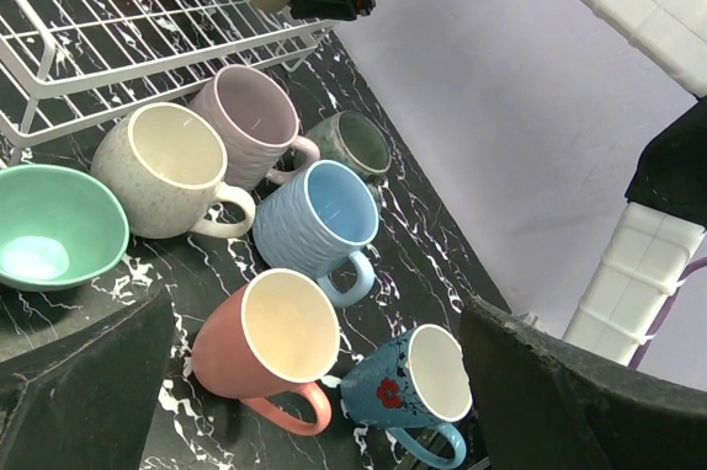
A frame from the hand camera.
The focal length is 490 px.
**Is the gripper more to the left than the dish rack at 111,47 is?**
nope

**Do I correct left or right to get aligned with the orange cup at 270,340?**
left

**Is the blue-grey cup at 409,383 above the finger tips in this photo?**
nope

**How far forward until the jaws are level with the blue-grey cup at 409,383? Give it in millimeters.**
approx. 81 mm

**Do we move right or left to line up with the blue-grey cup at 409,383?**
right

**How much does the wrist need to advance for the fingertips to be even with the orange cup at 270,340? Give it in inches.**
approx. 4.1 in

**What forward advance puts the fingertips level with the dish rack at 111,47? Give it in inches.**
approx. 14.5 in

